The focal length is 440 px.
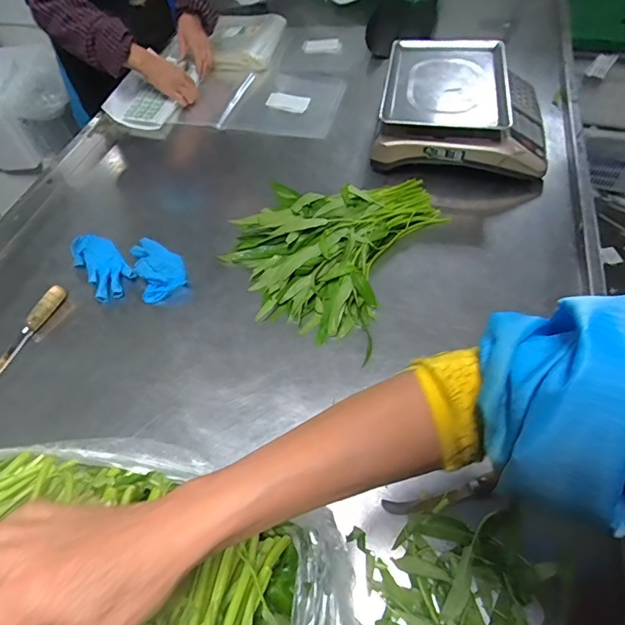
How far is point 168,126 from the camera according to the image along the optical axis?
1.080 metres

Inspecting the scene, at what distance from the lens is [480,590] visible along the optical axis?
500 millimetres

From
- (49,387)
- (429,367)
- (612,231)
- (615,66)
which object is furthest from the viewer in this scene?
(612,231)

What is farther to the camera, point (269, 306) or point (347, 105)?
point (347, 105)

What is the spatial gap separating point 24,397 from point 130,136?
0.693 metres

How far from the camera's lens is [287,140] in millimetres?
990

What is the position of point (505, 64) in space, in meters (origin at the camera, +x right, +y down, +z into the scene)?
(0.409, -0.525, 0.930)

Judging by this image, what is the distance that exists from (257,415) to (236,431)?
3.7 centimetres

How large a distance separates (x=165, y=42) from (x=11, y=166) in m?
1.104

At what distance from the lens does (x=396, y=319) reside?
0.721m

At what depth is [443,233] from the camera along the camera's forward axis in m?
0.830

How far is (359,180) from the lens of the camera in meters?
0.947

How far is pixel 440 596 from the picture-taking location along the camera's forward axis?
0.503 meters

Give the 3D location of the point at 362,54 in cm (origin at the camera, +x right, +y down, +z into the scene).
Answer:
(13.1, -67.9, 116.3)

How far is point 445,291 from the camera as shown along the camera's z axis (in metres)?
0.740

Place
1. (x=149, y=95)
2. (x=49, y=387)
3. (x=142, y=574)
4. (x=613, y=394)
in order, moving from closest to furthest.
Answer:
(x=613, y=394) < (x=142, y=574) < (x=49, y=387) < (x=149, y=95)

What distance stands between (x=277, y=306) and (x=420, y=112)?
1.636ft

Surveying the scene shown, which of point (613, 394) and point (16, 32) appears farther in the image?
point (16, 32)

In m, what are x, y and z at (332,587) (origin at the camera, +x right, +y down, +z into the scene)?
(0.021, 0.281, 0.453)

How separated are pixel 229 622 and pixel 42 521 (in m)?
0.147

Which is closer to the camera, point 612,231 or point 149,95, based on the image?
point 149,95

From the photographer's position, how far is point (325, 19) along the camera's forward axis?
138.2 cm

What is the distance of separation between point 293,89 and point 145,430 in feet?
2.956
